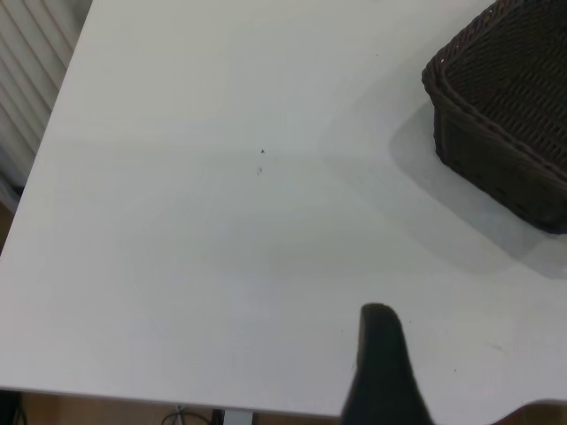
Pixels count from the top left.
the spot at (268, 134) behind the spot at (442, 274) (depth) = 71 mm.
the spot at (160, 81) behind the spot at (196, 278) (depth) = 97 mm.
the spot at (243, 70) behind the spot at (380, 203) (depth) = 74 mm.
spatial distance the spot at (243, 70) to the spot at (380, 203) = 202 mm.
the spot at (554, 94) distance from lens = 503 mm.
